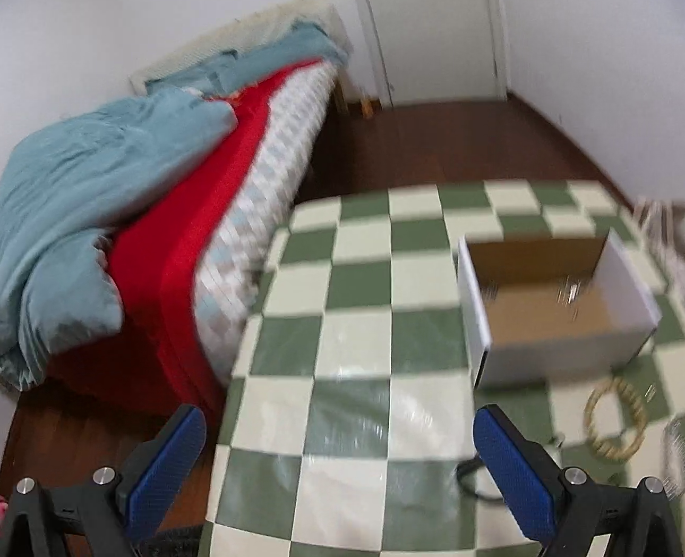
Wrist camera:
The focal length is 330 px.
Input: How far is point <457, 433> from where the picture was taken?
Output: Roughly 238mm from the viewpoint.
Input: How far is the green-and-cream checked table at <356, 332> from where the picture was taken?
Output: Roughly 333mm from the viewpoint.
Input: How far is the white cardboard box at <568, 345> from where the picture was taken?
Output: Roughly 204mm from the viewpoint.
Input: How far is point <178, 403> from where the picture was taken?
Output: Roughly 517mm from the viewpoint.
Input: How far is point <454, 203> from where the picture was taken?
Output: Roughly 447mm from the viewpoint.
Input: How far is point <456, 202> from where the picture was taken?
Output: Roughly 445mm from the viewpoint.
